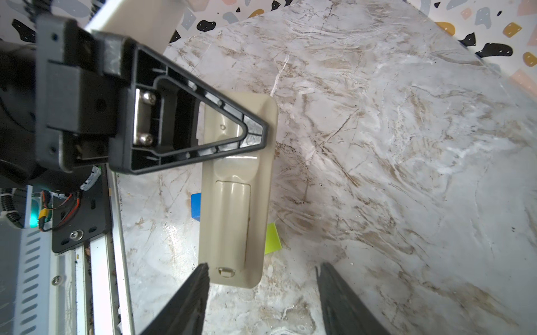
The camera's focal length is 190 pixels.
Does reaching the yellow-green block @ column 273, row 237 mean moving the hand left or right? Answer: right
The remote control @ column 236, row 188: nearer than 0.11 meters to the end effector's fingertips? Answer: yes
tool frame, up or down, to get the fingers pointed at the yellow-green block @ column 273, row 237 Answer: down
